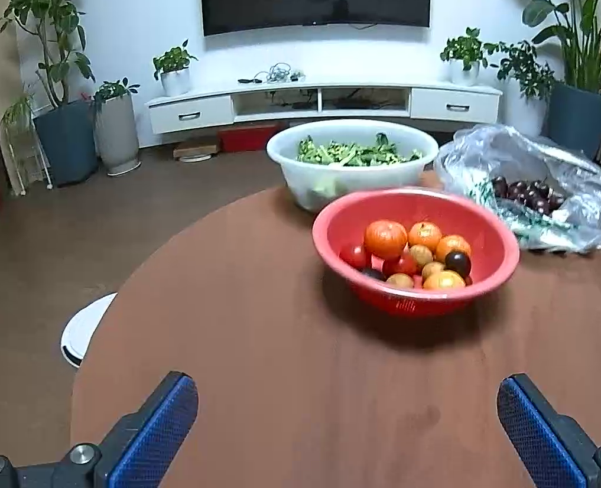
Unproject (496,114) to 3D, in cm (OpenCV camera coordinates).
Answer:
(121.4, -85.6, 199.1)

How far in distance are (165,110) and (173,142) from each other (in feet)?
1.272

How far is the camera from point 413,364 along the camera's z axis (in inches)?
11.71

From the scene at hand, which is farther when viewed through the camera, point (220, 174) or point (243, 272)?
point (220, 174)

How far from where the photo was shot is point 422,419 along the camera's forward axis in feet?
0.819

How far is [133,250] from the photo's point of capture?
153.7 centimetres

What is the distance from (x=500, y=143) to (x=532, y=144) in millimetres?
51

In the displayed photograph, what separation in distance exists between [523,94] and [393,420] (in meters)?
2.445

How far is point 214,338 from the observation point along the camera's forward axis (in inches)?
13.63

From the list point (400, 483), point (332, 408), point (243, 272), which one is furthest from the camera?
point (243, 272)

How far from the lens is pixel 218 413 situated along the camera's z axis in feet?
0.894

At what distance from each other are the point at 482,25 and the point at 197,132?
2.089m

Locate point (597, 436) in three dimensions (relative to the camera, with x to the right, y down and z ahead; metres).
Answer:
(0.243, 0.158, 0.195)

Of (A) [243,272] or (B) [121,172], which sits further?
(B) [121,172]

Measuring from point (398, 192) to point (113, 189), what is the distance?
2.246 metres

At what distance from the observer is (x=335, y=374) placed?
0.298 metres

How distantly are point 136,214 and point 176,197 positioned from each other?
0.246 meters

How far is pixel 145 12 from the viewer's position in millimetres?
2042

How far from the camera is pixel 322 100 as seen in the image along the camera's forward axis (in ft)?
7.529

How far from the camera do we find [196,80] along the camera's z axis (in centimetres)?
234.4

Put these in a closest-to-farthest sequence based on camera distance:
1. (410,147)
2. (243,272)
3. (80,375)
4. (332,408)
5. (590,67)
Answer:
(332,408) < (80,375) < (243,272) < (410,147) < (590,67)

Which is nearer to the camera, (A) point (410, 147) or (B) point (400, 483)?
(B) point (400, 483)

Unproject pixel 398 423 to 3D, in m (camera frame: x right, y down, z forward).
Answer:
(0.073, 0.138, 0.249)
